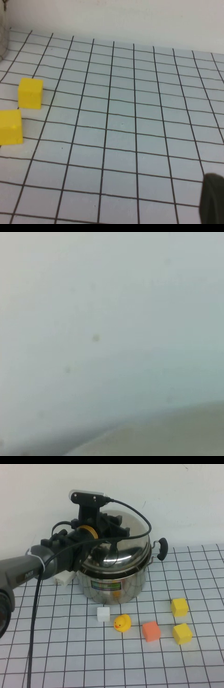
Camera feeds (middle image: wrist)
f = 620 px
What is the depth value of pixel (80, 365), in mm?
213 millimetres
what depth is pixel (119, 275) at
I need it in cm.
20.2 centimetres
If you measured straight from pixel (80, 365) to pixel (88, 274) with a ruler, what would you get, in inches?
1.3 inches
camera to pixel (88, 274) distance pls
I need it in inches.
7.8 inches
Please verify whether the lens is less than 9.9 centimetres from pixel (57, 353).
No
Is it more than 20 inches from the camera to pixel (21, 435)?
No
